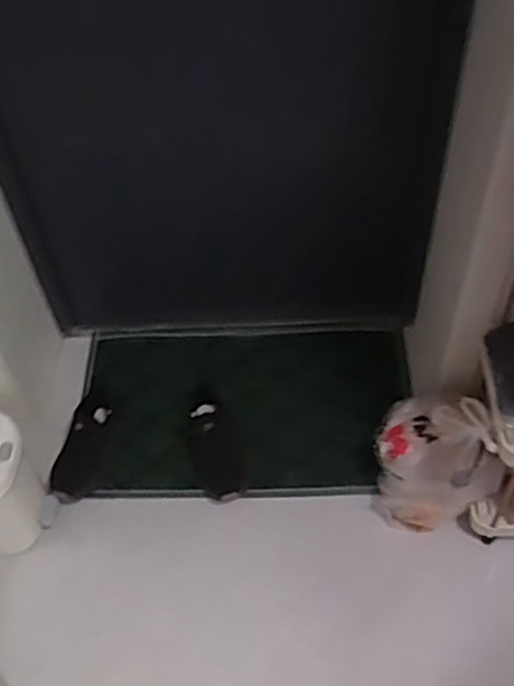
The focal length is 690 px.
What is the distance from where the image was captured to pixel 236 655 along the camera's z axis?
141.7 centimetres

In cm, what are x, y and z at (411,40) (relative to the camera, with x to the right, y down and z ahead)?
(22.2, -41.8, 114.2)

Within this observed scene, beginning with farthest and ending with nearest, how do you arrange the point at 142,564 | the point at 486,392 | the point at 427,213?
the point at 427,213
the point at 142,564
the point at 486,392

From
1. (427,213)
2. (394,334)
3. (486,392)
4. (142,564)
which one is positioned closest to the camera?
(486,392)

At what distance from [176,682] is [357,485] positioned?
0.581 metres

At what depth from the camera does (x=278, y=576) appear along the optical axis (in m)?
1.437

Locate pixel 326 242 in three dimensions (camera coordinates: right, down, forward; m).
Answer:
(0.155, -0.209, 1.677)

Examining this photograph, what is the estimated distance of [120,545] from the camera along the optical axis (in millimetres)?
1414

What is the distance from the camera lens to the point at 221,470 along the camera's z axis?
1.448m

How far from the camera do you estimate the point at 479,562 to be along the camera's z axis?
133.8 centimetres

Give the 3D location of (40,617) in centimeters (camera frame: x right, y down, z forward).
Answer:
(-45.0, 56.4, 133.6)

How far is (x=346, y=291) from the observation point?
5.846 feet

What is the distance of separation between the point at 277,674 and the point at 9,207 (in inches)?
45.38

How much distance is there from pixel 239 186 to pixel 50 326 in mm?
589

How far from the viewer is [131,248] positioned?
1.666 m

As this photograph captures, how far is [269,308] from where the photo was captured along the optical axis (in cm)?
182.0

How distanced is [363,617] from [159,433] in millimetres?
595

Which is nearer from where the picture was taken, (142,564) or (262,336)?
(142,564)

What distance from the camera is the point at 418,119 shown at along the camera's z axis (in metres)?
1.335

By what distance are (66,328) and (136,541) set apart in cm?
60.5

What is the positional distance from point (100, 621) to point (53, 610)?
10.1 centimetres

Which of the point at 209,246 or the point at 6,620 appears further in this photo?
the point at 209,246

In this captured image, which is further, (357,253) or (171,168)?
(357,253)
